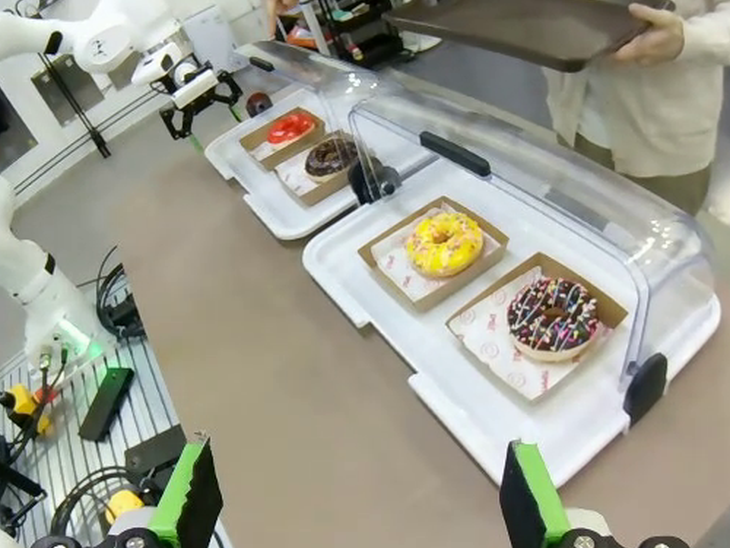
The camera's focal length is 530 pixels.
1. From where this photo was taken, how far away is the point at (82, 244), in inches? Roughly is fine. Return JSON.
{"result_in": 109}
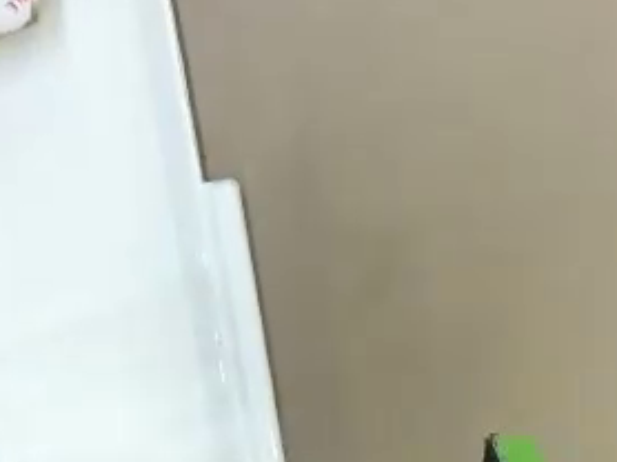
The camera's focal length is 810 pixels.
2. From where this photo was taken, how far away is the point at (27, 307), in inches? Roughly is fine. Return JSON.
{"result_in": 15}
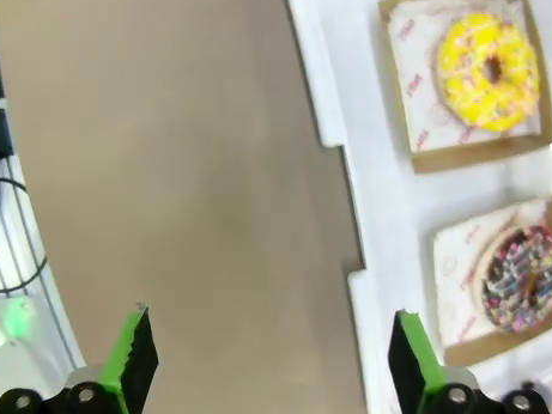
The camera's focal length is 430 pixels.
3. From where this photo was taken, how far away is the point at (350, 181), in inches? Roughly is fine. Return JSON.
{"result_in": 13}
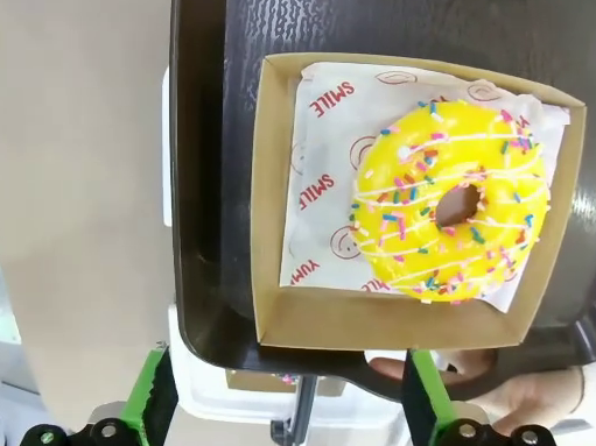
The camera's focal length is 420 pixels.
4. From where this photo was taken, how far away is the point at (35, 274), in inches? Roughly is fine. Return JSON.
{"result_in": 18}
